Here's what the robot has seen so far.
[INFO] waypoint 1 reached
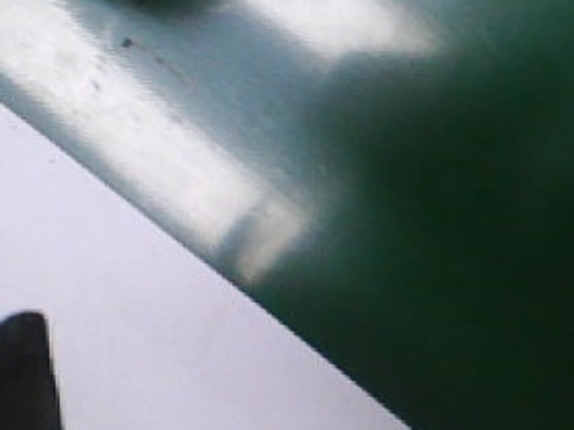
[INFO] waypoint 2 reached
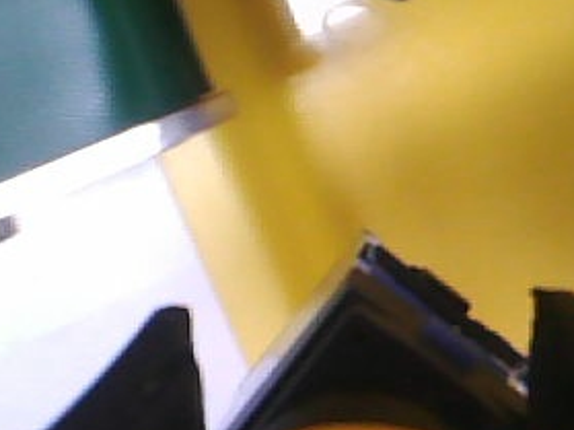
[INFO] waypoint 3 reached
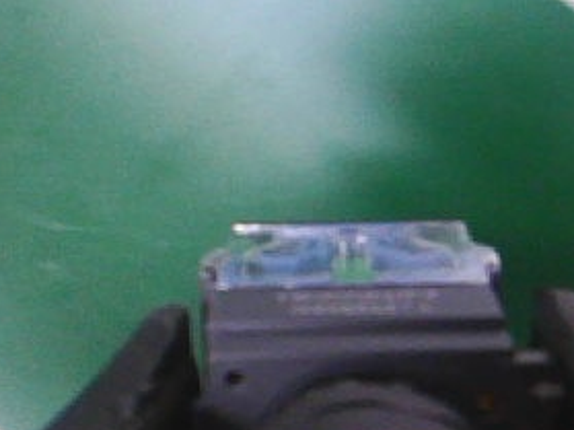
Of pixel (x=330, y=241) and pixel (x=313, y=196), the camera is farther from pixel (x=313, y=196).
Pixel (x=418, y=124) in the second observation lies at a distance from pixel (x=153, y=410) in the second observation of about 14.6 cm.
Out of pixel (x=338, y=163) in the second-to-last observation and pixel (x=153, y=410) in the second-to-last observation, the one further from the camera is pixel (x=338, y=163) in the second-to-last observation.
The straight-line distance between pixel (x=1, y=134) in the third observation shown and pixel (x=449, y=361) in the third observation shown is 15.5 cm.
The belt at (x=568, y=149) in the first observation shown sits 22.5 cm from the camera.
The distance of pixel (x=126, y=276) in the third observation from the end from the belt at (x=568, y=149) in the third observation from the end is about 15.1 cm.
